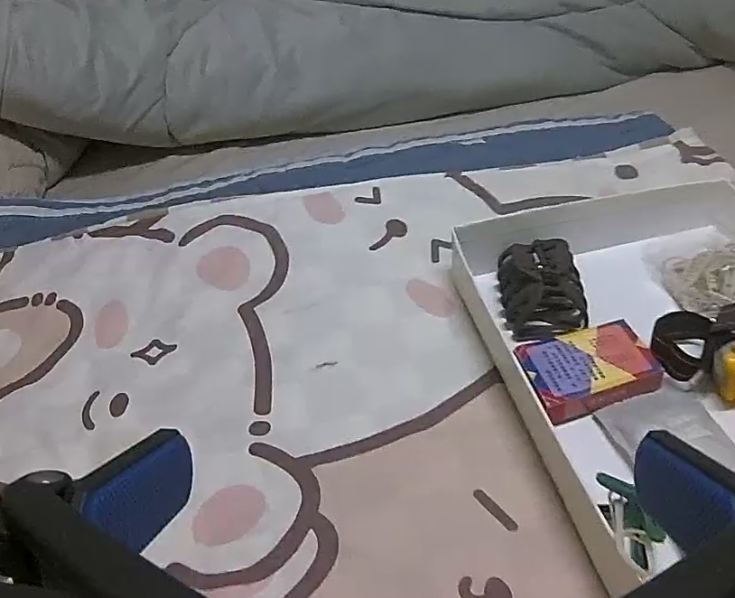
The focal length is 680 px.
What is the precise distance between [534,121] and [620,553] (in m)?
0.534

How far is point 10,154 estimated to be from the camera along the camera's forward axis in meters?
0.650

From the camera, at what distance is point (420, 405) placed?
446mm

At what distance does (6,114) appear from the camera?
0.635 metres

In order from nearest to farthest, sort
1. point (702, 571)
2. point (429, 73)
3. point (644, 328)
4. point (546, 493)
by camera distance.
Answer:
point (702, 571), point (546, 493), point (644, 328), point (429, 73)

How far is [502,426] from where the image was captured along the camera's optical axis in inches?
16.79

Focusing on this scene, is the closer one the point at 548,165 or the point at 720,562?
the point at 720,562

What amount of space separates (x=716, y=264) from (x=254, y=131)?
499 millimetres

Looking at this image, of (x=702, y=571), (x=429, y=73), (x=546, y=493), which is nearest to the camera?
(x=702, y=571)

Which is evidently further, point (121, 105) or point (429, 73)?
point (429, 73)

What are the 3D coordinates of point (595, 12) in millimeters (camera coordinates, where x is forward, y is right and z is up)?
(767, 285, 363)

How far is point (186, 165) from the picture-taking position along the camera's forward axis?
28.54 inches

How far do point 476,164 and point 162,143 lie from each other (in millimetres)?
350

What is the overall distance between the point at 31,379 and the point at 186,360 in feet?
0.426

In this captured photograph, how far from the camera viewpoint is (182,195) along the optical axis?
65.9 centimetres

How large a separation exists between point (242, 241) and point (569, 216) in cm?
27.1

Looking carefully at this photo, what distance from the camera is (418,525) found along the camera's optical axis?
1.229 ft

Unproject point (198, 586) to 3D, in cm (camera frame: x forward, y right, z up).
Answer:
(34.8, -9.7, -16.1)

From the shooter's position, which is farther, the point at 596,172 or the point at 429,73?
the point at 429,73

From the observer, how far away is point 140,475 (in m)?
0.118

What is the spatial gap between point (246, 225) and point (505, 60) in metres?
0.390

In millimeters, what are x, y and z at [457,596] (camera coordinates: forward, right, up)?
(338, 46, -161)

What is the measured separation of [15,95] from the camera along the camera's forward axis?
618 millimetres
